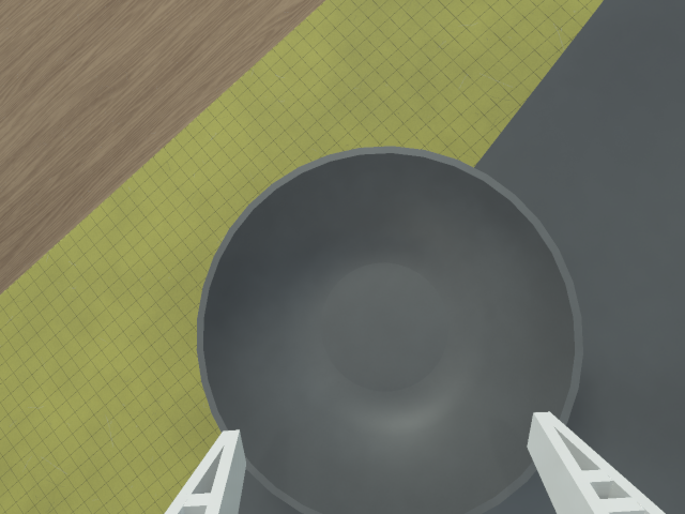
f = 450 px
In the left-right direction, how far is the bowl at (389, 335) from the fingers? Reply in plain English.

It comes to 14 mm right.

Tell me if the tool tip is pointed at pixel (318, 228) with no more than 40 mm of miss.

yes

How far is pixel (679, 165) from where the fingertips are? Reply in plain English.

Around 198 mm, I'd say.

